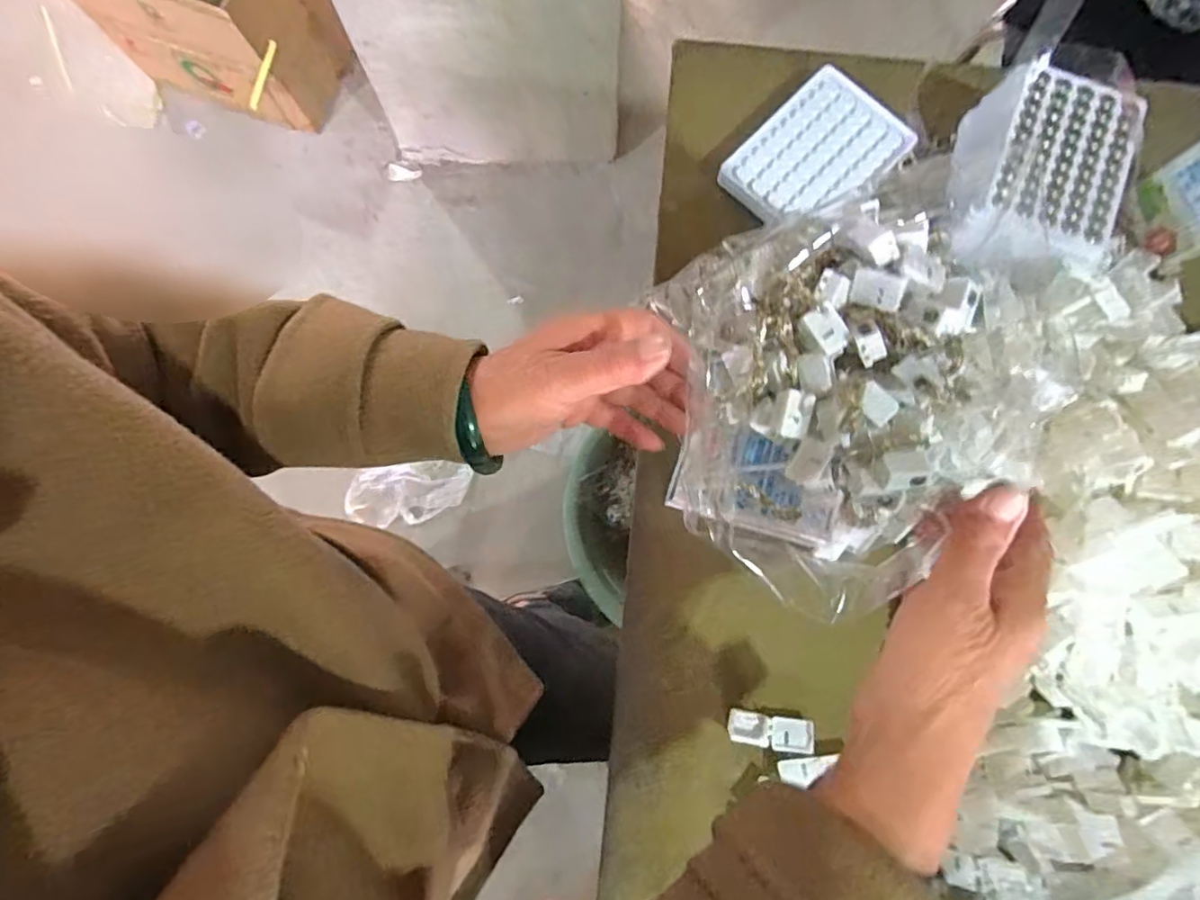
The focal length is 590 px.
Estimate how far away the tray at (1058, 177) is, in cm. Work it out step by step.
Endpoints: (1043, 58), (1043, 261)
Physical size ~ 14.4 cm
Apparent size = 261 - 58 = 203 px
Distance from the camera = focal length * physical size / apparent size = 590 * 14.4 / 203 = 41.9 cm
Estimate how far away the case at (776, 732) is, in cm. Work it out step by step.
Endpoints: (727, 725), (814, 739)
Physical size ~ 5.9 cm
Apparent size = sqrt((814 - 727)**2 + (739 - 725)**2) = 88 px
Distance from the camera = focal length * physical size / apparent size = 590 * 5.9 / 88 = 39.6 cm
